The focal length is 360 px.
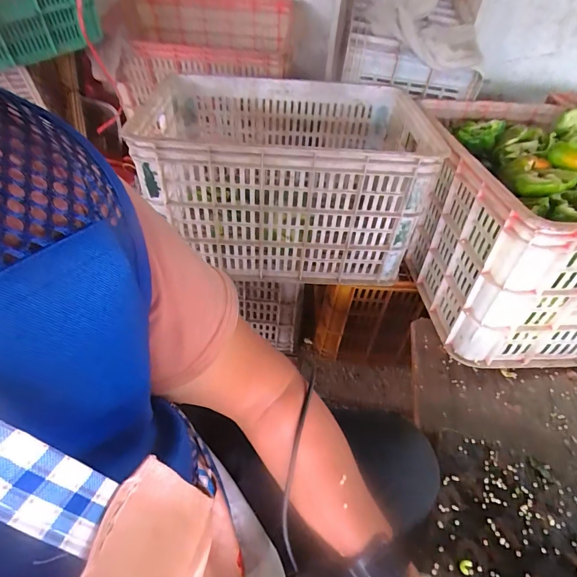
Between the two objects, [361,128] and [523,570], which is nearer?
[523,570]

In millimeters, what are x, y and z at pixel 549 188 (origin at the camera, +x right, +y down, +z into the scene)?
(372, -142, 511)

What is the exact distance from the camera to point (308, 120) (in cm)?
82.8

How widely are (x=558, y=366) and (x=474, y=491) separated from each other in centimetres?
29.7

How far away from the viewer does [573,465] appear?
1.668 feet

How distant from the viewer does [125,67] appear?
3.164 ft

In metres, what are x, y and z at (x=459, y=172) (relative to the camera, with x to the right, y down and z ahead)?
(0.286, -0.194, 0.599)

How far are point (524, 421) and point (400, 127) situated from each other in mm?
600

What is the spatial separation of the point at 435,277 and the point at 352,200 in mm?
235

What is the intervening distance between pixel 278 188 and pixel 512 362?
1.620ft

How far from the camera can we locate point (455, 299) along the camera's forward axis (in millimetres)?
630

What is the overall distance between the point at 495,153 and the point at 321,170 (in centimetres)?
36.8

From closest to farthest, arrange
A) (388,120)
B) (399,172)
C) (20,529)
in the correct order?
(20,529) < (399,172) < (388,120)

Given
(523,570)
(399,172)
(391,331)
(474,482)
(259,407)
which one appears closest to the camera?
(259,407)

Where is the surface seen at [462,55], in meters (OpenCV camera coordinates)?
(0.379, -0.509, 0.783)

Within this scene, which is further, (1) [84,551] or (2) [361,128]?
(2) [361,128]

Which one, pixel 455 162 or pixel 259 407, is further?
pixel 455 162

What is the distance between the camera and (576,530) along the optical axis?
17.61 inches

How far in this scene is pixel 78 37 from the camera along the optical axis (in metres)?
0.763

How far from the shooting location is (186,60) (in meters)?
0.908

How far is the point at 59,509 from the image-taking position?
4.98 inches

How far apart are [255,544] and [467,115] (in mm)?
883

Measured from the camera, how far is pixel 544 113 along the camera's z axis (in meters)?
0.828
